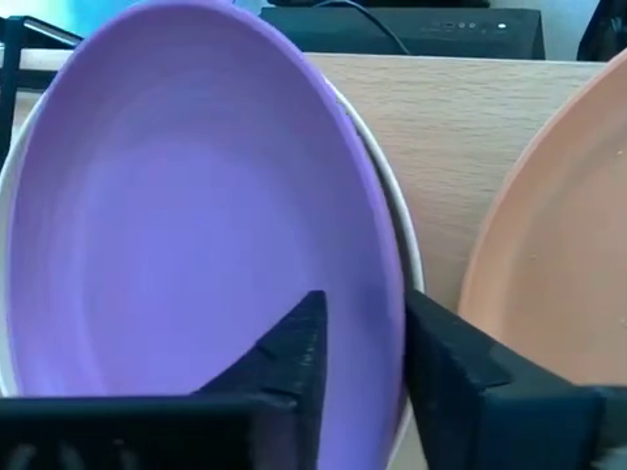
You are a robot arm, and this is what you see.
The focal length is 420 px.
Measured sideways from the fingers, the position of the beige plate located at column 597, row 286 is 6.5 cm to the right.
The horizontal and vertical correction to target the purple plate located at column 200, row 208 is 5.5 cm to the left and 1.2 cm up.
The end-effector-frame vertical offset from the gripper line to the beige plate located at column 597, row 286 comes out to 0.2 cm up.
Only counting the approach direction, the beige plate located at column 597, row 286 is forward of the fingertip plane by 0.8 cm.
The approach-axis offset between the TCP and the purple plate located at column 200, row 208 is 5.1 cm.
